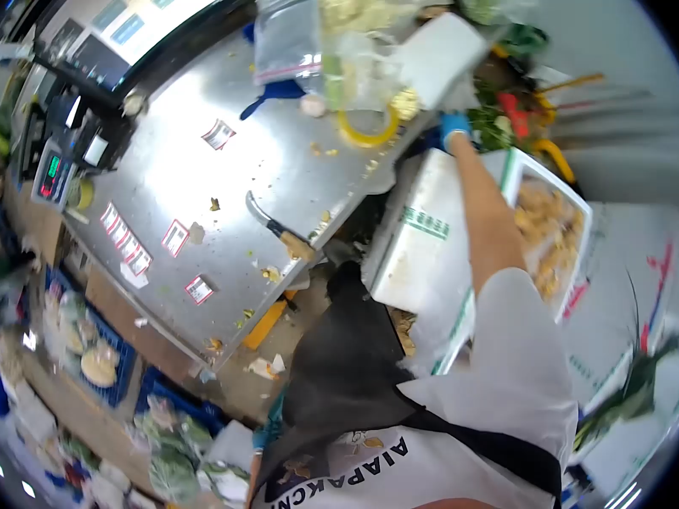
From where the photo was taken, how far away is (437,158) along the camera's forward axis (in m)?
0.603

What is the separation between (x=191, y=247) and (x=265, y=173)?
0.747ft

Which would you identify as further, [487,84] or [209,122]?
[487,84]

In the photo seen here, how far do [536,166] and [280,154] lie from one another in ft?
1.787

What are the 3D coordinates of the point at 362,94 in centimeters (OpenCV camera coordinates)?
(4.1, -26.5, 37.4)

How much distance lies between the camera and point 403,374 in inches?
19.41

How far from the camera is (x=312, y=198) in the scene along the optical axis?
0.494 metres

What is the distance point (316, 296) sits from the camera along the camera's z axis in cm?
141.8

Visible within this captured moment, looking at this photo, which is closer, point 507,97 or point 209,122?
point 209,122

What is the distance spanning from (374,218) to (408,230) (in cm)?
59.7

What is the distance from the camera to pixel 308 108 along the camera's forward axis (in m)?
0.427

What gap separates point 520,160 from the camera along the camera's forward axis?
1.371 ft

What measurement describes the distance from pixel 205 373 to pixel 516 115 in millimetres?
2531

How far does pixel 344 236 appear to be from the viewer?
1293 millimetres

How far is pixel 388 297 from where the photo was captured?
694mm

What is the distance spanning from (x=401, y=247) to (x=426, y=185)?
17.5 centimetres

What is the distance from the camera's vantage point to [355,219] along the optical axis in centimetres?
126.0

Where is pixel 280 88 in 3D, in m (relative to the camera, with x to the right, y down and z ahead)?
(-0.110, -0.321, 0.420)

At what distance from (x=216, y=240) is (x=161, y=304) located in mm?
241

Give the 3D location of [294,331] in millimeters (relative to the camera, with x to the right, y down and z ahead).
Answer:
(-254, 444, 1437)
